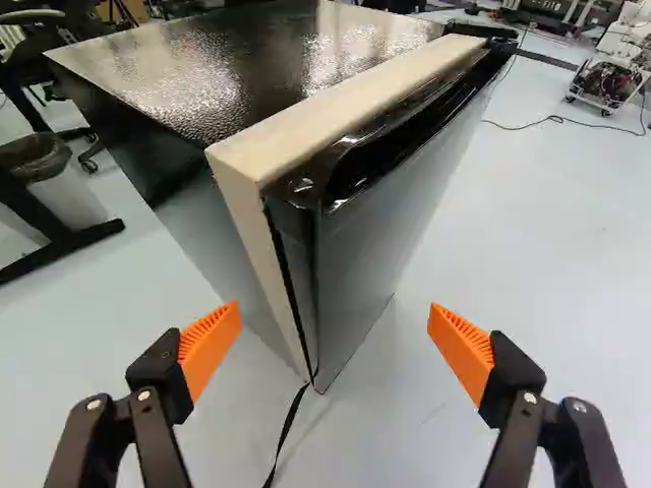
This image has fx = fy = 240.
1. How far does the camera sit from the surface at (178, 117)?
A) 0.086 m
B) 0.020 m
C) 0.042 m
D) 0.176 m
D
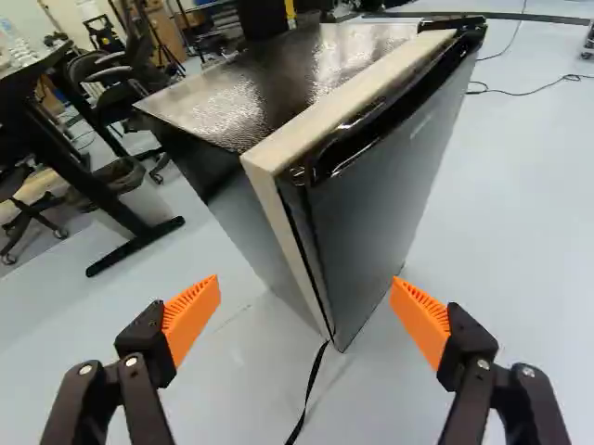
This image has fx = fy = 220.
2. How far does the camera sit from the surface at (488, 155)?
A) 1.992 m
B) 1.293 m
B
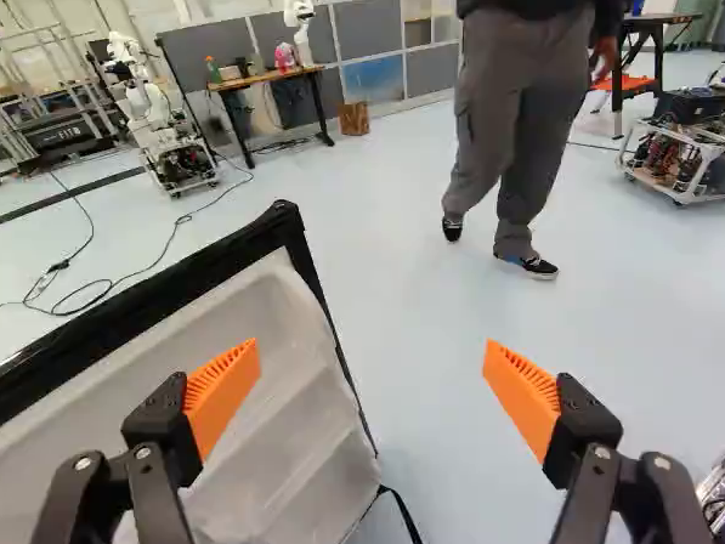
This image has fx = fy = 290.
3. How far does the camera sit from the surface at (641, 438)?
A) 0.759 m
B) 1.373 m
A
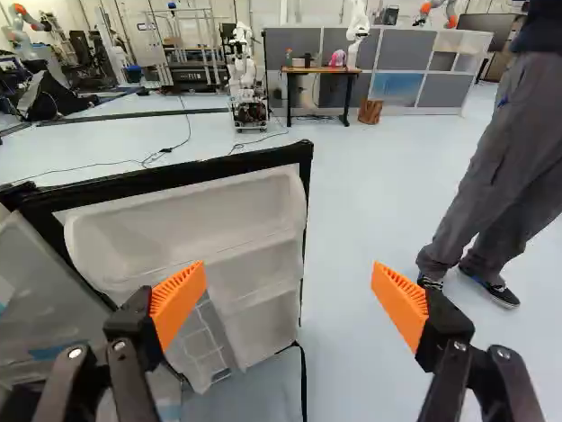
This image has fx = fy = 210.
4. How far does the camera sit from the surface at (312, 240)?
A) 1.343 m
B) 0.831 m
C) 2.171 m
A
